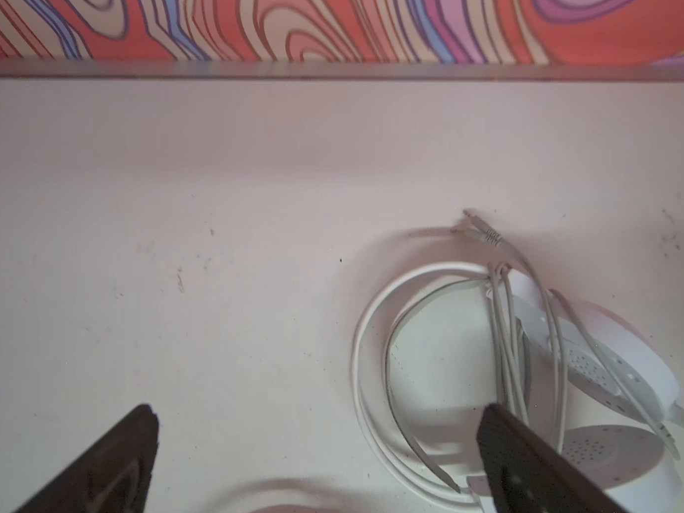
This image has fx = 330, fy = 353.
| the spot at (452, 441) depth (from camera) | 31 cm. |
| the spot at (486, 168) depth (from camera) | 36 cm. |
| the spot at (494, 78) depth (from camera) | 40 cm. |
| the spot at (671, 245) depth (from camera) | 37 cm. |
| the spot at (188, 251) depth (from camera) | 31 cm. |
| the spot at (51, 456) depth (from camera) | 27 cm. |
